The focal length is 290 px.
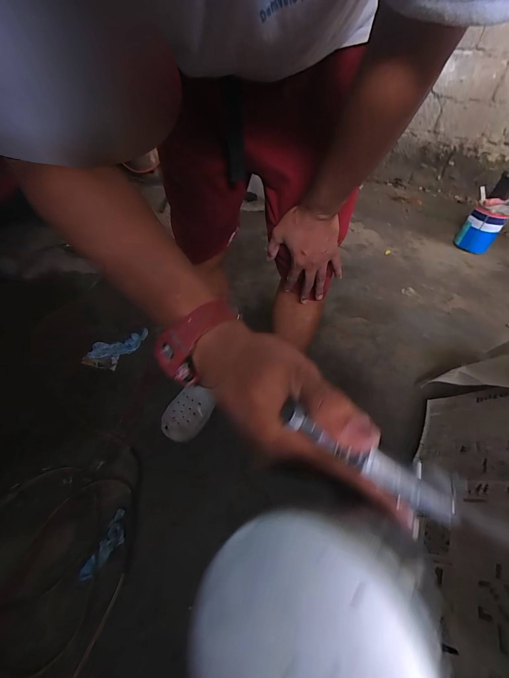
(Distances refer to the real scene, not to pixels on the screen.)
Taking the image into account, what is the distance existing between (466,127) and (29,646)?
9.997ft

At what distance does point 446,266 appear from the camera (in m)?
1.454

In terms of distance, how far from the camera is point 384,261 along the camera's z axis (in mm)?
1499

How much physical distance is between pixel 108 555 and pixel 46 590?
11.7 centimetres

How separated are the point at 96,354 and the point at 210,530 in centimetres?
67.5

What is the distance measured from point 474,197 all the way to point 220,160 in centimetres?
243.5

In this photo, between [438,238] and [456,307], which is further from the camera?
[438,238]

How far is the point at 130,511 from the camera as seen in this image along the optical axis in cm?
67.0

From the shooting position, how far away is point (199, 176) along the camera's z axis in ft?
1.647

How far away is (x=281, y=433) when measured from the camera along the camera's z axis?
0.579 ft

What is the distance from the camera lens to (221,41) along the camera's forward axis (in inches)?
9.80

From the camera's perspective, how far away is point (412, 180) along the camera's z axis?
224.2cm

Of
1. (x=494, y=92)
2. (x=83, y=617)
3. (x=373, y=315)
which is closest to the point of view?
(x=83, y=617)

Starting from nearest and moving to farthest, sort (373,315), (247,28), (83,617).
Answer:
(247,28), (83,617), (373,315)

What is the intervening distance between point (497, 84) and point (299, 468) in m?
2.692

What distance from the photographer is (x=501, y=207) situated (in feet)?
4.621

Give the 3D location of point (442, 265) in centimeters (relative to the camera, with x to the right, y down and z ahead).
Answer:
(94.3, -37.0, 147.0)

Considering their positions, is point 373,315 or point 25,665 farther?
point 373,315

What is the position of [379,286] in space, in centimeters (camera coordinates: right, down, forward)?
(57.4, -23.9, 134.3)

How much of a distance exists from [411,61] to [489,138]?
8.031 feet

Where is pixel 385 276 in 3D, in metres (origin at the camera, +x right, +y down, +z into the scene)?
(0.626, -0.296, 1.398)

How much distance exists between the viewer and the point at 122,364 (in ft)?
3.238

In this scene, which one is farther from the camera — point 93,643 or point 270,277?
point 270,277
